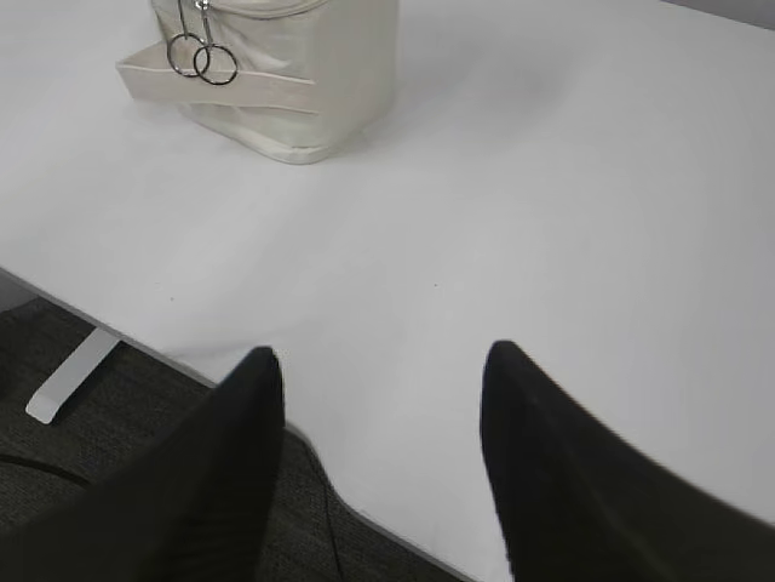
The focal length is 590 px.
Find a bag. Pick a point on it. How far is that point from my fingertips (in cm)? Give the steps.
Where the fingertips would meet: pixel (384, 393), depth ≈ 12.1 cm
Bag: pixel (286, 78), depth ≈ 40.9 cm
Ahead = object depth − fingertip depth = 40.9 − 12.1 = 28.8 cm
Right of the fingertips ≈ -7.0 cm
Down from the fingertips ≈ -15.6 cm
Straight-line distance = √(ahead² + right² + down²) = √(28.8² + (-7.0)² + (-15.6)²) = 33.5 cm
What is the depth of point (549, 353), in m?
0.354
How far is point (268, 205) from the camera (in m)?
0.455
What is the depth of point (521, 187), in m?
0.457
